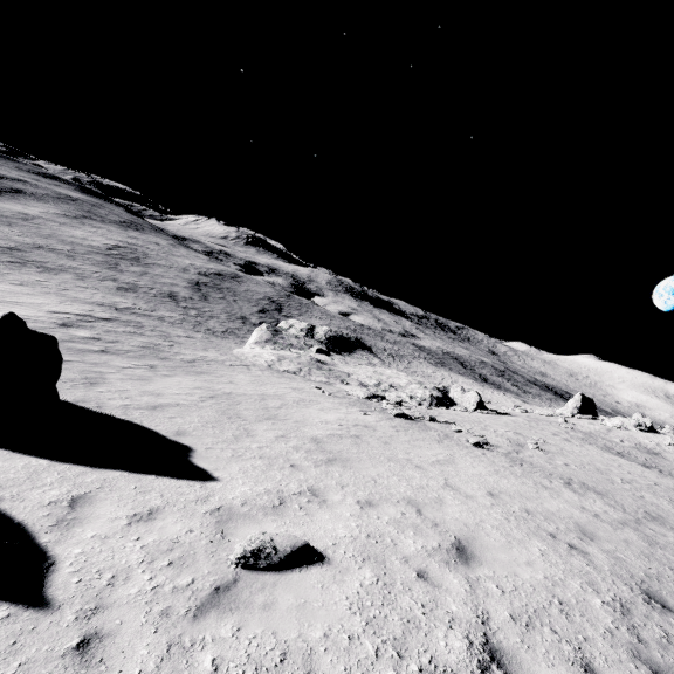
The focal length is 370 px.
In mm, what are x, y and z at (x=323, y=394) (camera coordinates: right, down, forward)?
(-884, 3569, 23000)

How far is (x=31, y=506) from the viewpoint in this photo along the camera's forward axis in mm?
5216

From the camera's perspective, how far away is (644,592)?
21.4 ft

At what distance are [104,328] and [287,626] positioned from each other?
92.8 feet

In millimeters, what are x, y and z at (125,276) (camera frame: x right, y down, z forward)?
(-34276, -9670, 59217)

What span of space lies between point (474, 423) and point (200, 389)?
1682 centimetres

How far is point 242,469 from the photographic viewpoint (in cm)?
818

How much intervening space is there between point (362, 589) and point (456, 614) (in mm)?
1192

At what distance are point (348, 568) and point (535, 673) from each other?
231 cm

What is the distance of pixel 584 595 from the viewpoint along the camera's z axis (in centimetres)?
594

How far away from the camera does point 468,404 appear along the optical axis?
110ft

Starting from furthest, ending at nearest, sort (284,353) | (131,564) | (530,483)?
(284,353) → (530,483) → (131,564)

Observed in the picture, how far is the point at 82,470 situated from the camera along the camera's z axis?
6562 millimetres

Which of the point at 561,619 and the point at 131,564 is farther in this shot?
the point at 561,619

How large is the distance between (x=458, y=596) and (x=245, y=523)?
127 inches

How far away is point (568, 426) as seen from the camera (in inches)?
1166

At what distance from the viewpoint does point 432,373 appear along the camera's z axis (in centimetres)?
7054

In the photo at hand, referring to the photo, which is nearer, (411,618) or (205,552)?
(411,618)

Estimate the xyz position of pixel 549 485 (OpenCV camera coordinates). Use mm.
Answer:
(6712, 4711, 12234)

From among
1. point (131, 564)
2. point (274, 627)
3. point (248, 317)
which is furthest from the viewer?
point (248, 317)

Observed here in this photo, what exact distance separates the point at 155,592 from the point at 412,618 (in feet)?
9.74

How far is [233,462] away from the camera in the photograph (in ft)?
27.8

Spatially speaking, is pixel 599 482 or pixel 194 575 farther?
pixel 599 482
